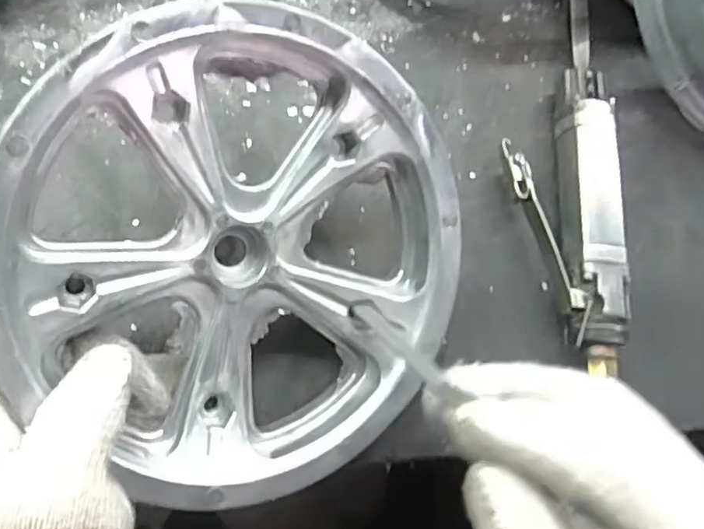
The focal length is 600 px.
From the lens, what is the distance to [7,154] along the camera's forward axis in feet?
0.673

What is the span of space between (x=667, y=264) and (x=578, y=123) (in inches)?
3.70

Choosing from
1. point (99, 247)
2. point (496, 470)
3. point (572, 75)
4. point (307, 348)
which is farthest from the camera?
point (572, 75)

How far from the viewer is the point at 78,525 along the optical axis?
21.2 cm

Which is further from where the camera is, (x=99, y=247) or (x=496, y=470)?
(x=99, y=247)

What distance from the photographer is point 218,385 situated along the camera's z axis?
0.282m

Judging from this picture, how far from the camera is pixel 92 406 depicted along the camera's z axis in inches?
8.85

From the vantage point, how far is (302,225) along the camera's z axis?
29.6cm

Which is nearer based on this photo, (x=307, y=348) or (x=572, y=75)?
(x=307, y=348)

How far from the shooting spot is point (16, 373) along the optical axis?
22.0 centimetres

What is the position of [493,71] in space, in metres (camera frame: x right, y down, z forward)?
(0.087, -0.120, 0.378)

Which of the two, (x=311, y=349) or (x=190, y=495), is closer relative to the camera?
(x=190, y=495)

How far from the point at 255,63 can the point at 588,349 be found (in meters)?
0.223

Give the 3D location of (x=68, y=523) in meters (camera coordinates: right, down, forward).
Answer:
(-0.100, 0.092, 0.210)

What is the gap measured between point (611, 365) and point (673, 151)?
0.468 ft

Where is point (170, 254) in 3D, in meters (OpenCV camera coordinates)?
(-0.082, -0.004, 0.263)

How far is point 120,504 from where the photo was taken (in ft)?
0.760

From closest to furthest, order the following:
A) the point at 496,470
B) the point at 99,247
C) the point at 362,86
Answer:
the point at 496,470, the point at 99,247, the point at 362,86

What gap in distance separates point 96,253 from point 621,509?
20.8 cm

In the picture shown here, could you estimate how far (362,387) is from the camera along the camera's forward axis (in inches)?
12.47

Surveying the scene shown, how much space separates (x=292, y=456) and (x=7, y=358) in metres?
0.136

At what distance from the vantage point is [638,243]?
365 millimetres

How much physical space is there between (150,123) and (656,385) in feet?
0.968
